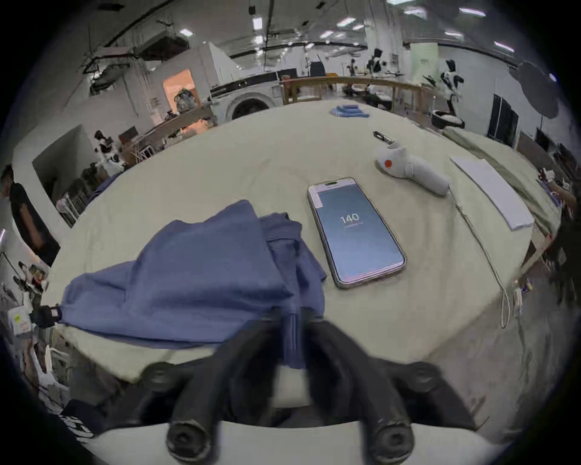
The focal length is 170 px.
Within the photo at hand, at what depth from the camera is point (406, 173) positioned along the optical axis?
222mm

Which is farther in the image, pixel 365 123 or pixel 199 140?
pixel 199 140

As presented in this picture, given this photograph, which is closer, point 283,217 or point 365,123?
point 283,217

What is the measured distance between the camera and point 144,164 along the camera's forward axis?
739 millimetres

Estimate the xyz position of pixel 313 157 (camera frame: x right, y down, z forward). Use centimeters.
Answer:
(4.6, -14.7, 31.7)

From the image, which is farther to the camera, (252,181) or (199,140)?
(199,140)

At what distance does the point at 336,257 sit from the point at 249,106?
1600 mm

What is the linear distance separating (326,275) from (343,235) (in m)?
0.051

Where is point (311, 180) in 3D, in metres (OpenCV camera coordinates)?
(0.033, -0.082, 0.265)

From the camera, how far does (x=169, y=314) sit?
115mm

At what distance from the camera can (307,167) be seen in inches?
11.59

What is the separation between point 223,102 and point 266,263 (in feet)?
5.253

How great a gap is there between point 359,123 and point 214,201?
489 millimetres

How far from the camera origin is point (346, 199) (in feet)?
0.697

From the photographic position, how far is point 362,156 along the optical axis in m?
0.295

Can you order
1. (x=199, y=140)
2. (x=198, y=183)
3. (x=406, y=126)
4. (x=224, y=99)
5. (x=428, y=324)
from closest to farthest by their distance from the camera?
(x=428, y=324), (x=198, y=183), (x=406, y=126), (x=199, y=140), (x=224, y=99)

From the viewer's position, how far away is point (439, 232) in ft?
0.511

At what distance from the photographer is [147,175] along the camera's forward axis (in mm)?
534

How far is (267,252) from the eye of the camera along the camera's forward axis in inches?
5.32

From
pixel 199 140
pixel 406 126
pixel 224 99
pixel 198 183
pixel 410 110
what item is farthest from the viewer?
pixel 410 110

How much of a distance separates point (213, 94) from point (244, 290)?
5.409ft

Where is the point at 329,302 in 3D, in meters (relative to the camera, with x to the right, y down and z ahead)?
(0.034, 0.062, 0.142)

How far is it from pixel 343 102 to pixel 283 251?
1.014 metres
